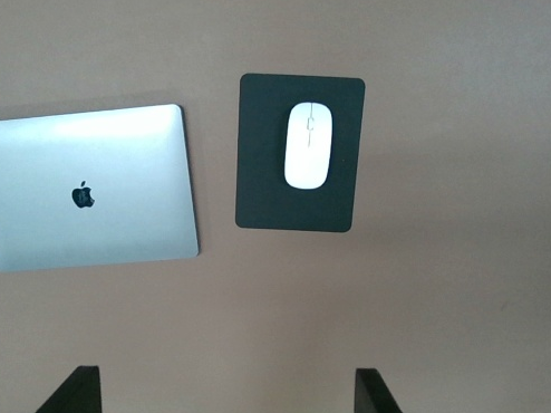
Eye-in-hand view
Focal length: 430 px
Seen from the camera, the spot at pixel (x=325, y=58) lies at a depth of 22.5 in.
The depth of the spot at pixel (x=473, y=97) is 23.3 in.
Depth-wise, of the spot at pixel (x=103, y=92) and the spot at pixel (x=444, y=383), the nearer is the spot at pixel (x=103, y=92).
Going straight from the spot at pixel (x=116, y=115) to the spot at pixel (x=444, y=383) covers 25.0 in.
The spot at pixel (x=103, y=92) lies at a distance from the spot at pixel (x=325, y=58) of about 11.6 in.
The spot at pixel (x=116, y=115) has a depth from the camera of 22.4 in.
